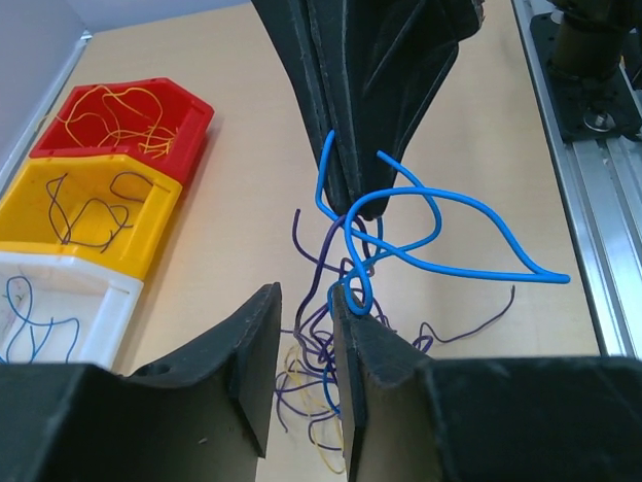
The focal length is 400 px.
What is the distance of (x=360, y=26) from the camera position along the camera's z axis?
0.122 metres

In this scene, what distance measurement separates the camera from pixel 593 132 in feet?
1.282

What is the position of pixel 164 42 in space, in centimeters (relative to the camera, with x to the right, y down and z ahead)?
(-26.3, -33.2, 67.3)

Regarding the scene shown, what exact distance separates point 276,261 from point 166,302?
12.3 centimetres

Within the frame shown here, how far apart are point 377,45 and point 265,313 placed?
9.2 centimetres

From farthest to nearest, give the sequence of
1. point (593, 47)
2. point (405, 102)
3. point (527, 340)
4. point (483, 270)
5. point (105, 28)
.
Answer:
point (105, 28) > point (593, 47) > point (483, 270) > point (527, 340) > point (405, 102)

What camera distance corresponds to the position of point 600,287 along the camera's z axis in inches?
12.81

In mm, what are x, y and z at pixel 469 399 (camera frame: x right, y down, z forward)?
(12, 13, 32)

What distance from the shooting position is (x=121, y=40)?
710 millimetres

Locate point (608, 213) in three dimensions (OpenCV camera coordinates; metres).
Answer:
(0.256, -0.024, 0.356)

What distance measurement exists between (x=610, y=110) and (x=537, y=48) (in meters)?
0.117

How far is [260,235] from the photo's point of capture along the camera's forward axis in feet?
1.413

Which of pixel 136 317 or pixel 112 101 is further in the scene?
pixel 112 101

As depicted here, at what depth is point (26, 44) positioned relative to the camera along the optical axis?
656 millimetres

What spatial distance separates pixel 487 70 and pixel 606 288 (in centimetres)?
28.9

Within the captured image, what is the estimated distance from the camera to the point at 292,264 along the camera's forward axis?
0.405m

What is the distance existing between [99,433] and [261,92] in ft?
1.860

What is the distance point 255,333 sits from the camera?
0.096 meters

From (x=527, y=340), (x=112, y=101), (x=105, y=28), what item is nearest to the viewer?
(x=527, y=340)

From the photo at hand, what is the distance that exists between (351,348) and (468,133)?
16.05 inches

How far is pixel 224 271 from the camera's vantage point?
0.418m

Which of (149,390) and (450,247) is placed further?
(450,247)

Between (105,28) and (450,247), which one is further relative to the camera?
(105,28)
